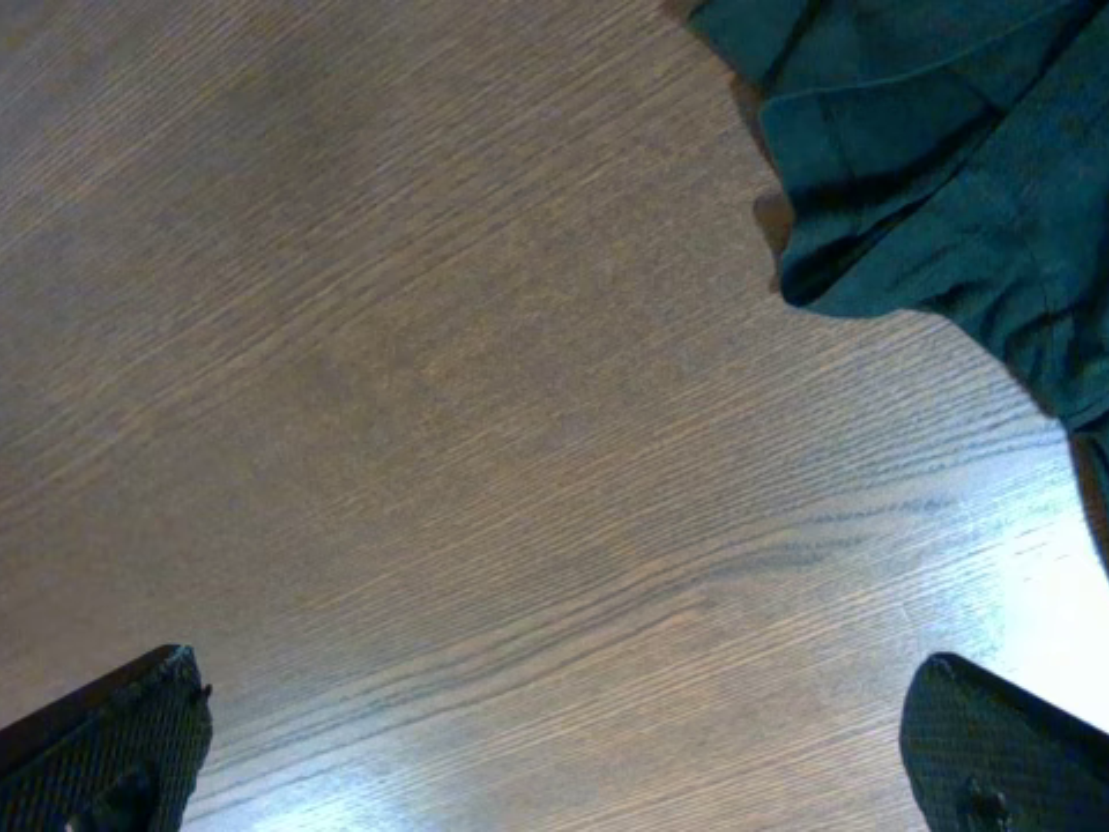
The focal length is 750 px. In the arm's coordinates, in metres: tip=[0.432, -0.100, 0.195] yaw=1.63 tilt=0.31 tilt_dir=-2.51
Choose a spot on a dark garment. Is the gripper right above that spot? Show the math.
Dark garment: at (1036, 149)
Going straight down, the gripper lands at: (647, 418)
Offset right in the picture ≈ 0.123 m
Offset up in the picture ≈ 0.095 m
Picture right, in the arm's axes = (cos(yaw), sin(yaw)) = (cos(1.63), sin(1.63)) = (-0.059, 0.998)
Picture up, in the arm's axes = (-sin(yaw), cos(yaw)) = (-0.998, -0.059)
Move = offset right · picture right + offset up · picture up = 0.123 · (-0.059, 0.998) + 0.095 · (-0.998, -0.059) = (-0.102, 0.117) m
Target = tip + move = (0.432, -0.100) + (-0.102, 0.117) = (0.330, 0.017) m
Distance to move = √((-0.102)² + 0.117²) = 0.155 m
Lined up (within 0.02 m)? 0.155 ≥ 0.02, so no
